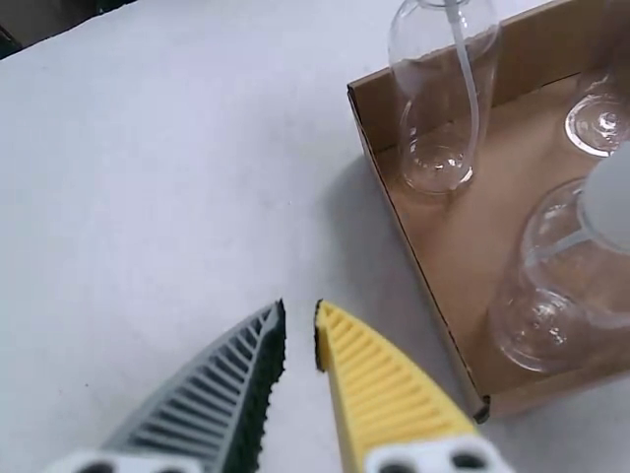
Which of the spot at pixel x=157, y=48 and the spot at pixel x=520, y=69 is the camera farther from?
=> The spot at pixel x=157, y=48
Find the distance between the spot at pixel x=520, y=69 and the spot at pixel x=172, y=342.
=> About 226 mm
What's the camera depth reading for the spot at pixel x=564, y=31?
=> About 220 mm
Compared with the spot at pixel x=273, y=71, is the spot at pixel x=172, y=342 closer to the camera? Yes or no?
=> Yes
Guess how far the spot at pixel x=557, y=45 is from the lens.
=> About 226 mm
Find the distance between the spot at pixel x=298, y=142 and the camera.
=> About 263 mm
